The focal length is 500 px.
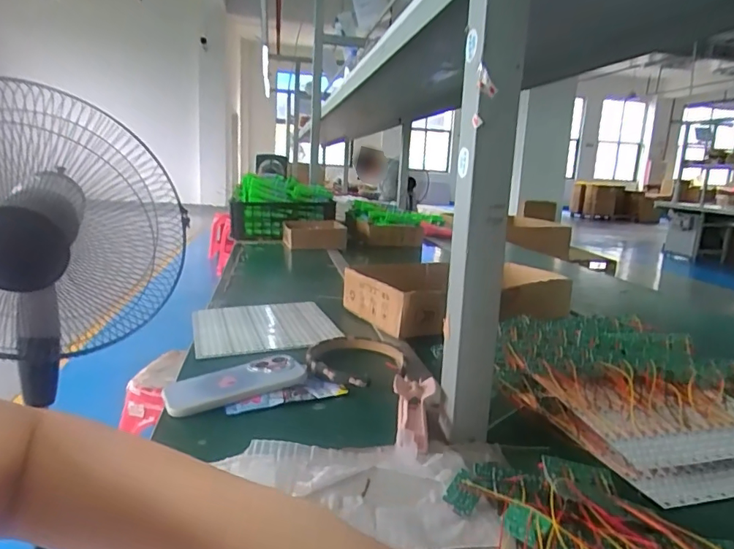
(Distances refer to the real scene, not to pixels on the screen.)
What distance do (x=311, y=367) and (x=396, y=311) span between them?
199mm

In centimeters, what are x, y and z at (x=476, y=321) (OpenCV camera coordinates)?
(11.0, 4.8, 50.3)

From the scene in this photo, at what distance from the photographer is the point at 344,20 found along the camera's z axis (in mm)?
2480

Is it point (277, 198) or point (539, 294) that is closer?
point (539, 294)

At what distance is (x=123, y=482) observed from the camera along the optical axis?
289 mm

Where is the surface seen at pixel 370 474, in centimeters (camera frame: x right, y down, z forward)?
(0.3, 18.4, 46.0)

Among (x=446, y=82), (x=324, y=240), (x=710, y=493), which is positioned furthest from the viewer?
(x=324, y=240)

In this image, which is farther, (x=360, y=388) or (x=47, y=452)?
(x=360, y=388)

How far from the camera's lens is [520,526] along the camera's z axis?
1.241 ft

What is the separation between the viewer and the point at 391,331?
0.834 metres

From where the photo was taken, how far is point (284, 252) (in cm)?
159.9

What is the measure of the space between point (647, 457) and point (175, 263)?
697mm

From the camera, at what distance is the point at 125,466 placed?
296mm

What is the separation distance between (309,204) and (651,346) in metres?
1.303

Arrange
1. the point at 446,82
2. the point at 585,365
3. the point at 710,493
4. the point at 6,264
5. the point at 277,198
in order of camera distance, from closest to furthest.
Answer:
the point at 710,493
the point at 585,365
the point at 6,264
the point at 446,82
the point at 277,198

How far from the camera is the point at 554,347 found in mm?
649

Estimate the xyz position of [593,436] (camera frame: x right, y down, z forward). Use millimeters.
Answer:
(247, 176, 543)

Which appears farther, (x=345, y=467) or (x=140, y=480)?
(x=345, y=467)

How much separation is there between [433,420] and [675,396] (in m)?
0.285

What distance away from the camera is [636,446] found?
496 mm

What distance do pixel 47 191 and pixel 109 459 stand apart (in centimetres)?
62.9

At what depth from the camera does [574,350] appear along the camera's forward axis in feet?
2.135

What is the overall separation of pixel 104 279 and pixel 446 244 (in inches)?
51.85
